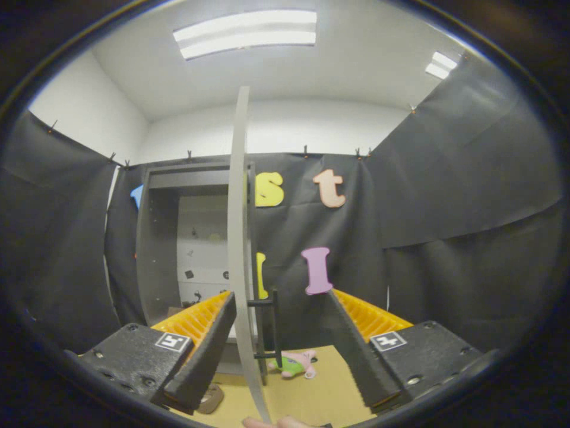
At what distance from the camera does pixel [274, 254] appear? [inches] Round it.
Somewhere near 43 in.

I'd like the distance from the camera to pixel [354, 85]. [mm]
About 1712 mm from the camera.

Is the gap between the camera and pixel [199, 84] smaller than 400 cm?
yes

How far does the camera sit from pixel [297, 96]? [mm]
About 1917 mm.

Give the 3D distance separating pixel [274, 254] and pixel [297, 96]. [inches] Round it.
I'd say 81 in.

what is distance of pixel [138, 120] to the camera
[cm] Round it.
About 155 cm from the camera.

